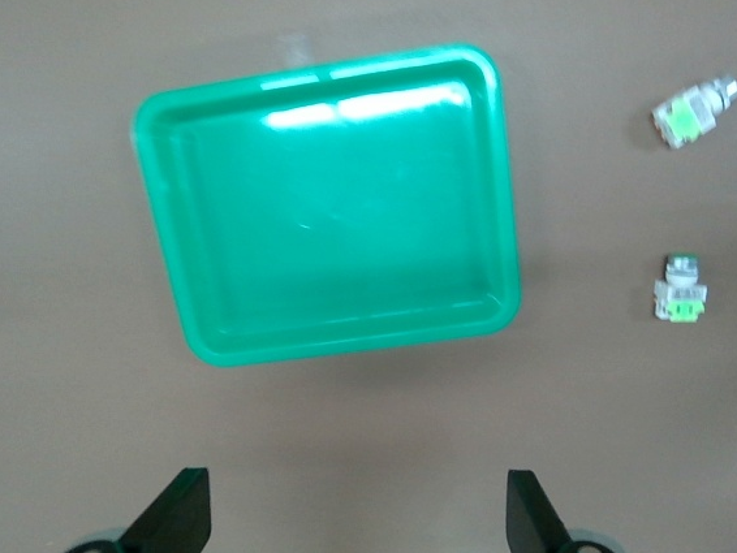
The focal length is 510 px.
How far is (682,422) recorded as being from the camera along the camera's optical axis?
20.39 inches

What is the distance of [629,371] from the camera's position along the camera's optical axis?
0.510 meters

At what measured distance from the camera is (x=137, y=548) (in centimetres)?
11.4

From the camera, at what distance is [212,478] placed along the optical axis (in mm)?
575

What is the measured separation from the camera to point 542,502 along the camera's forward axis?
12.4 cm

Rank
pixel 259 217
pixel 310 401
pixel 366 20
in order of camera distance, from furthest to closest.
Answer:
pixel 310 401, pixel 259 217, pixel 366 20

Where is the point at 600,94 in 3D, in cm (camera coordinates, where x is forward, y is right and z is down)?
(45.4, 21.3, -16.7)

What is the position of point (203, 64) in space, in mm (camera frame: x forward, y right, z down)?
(476, -151, -196)

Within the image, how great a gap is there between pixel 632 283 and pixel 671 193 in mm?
93

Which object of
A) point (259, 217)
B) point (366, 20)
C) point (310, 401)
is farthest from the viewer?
point (310, 401)

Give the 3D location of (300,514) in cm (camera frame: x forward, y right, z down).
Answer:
(57.8, -7.9, 27.6)

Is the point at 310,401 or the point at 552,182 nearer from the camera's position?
the point at 552,182

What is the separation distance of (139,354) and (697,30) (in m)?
0.625

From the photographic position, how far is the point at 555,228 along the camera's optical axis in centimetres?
48.4

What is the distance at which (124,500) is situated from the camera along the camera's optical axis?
23.26 inches

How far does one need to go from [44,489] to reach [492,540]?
20.69 inches

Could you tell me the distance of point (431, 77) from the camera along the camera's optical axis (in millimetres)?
457

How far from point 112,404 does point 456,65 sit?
0.500m

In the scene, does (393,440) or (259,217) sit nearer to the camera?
(259,217)

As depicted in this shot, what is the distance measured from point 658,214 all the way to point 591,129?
0.347 feet

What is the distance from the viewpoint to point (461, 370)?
52.3 centimetres

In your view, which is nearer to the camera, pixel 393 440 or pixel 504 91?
pixel 504 91

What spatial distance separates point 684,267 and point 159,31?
0.535m
